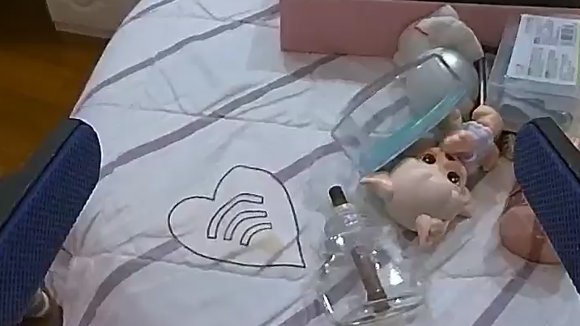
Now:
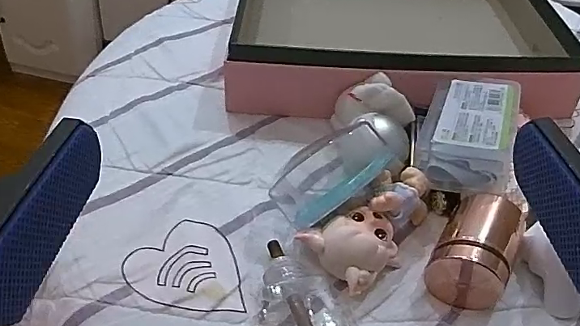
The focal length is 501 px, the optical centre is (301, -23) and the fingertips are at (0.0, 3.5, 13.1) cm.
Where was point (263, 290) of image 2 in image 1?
[325, 241]
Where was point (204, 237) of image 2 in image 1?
[259, 184]
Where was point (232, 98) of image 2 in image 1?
[287, 36]
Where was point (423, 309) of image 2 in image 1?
[496, 263]
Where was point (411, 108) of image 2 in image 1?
[479, 45]
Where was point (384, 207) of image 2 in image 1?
[457, 148]
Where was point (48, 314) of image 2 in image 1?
[86, 272]
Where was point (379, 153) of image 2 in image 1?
[450, 89]
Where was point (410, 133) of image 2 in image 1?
[479, 70]
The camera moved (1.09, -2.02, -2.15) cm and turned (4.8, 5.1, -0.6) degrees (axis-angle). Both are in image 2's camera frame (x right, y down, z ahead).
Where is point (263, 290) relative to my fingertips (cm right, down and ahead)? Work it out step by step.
In image 1: (325, 241)
Lens distortion: too large to triangulate
Estimated depth ≈ 22.5 cm
Right of the camera ≈ -2.0 cm
Down from the camera ≈ 16.4 cm
From the fingertips = (right, down, depth) - fingertips = (-2.0, 16.4, 22.5) - (0.0, 3.5, 13.1) = (-2.0, 12.9, 9.4) cm
Is that point where the fingertips would close? no
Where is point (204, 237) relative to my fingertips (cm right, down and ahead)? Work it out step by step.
In image 1: (259, 184)
Lens distortion: too large to triangulate
Estimated depth ≈ 25.3 cm
Right of the camera ≈ -5.5 cm
Down from the camera ≈ 14.8 cm
From the fingertips = (right, down, depth) - fingertips = (-5.5, 14.8, 25.3) - (0.0, 3.5, 13.1) = (-5.5, 11.3, 12.2) cm
Is that point where the fingertips would close? no
